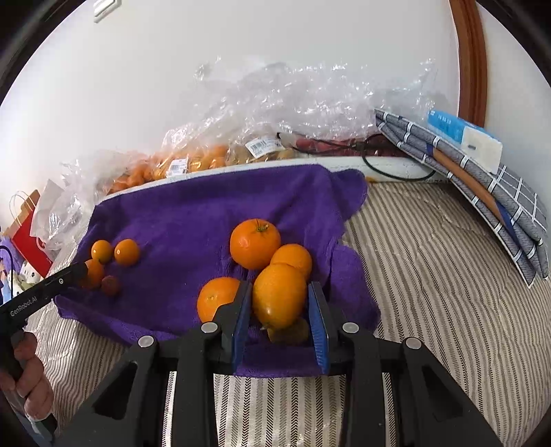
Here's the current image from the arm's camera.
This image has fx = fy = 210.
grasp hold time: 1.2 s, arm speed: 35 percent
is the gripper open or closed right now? the gripper looks mostly closed, with its fingers around a round item.
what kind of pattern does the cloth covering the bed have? thin stripes
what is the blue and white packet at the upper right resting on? a folded plaid cloth
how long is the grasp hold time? 1.2 s
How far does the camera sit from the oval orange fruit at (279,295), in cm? The oval orange fruit at (279,295) has a depth from the camera of 10.7 centimetres.
